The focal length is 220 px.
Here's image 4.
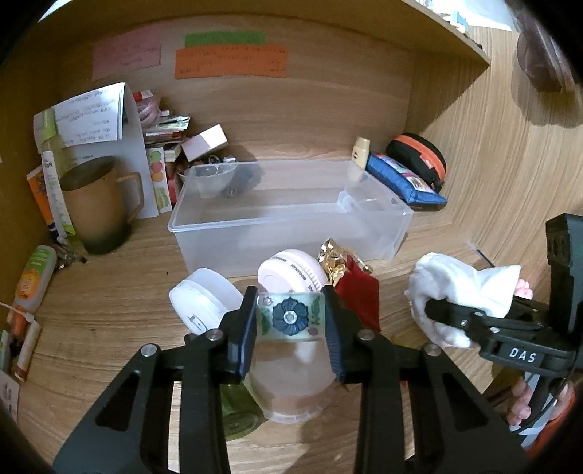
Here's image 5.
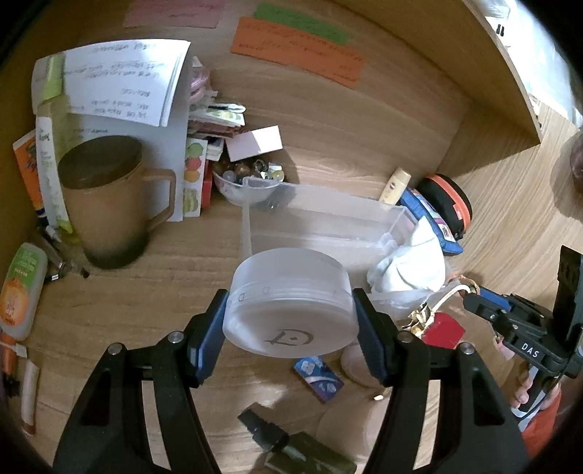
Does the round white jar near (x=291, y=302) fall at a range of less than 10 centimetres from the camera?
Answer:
Yes
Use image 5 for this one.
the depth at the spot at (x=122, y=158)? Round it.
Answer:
Looks like 14 centimetres.
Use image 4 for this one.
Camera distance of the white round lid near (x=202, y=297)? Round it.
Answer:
The white round lid near (x=202, y=297) sits about 14 centimetres away.
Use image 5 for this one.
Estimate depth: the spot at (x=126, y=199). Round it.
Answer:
Its depth is about 15 centimetres.
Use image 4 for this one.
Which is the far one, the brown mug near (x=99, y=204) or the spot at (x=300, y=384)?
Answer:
My answer is the brown mug near (x=99, y=204).
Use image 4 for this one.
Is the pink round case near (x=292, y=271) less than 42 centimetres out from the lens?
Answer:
Yes
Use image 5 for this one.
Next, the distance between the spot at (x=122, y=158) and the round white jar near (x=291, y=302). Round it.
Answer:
Estimated: 18 centimetres.
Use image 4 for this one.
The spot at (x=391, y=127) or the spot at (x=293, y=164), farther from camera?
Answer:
The farther one is the spot at (x=391, y=127).
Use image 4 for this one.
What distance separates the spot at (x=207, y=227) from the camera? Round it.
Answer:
18 centimetres.
